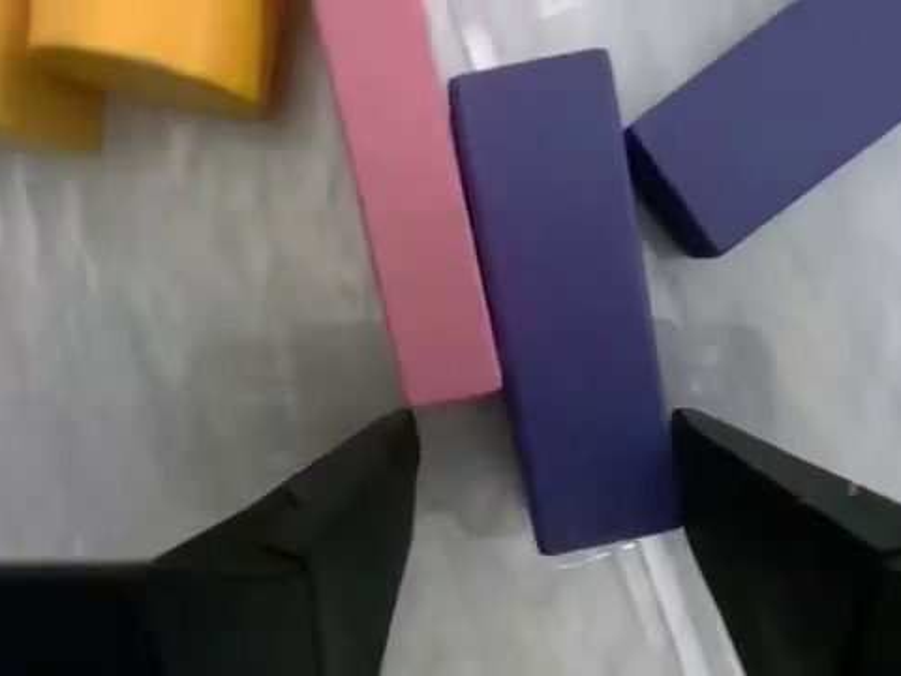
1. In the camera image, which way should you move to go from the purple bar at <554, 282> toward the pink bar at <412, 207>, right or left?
left
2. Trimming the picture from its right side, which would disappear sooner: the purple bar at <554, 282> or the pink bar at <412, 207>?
the purple bar
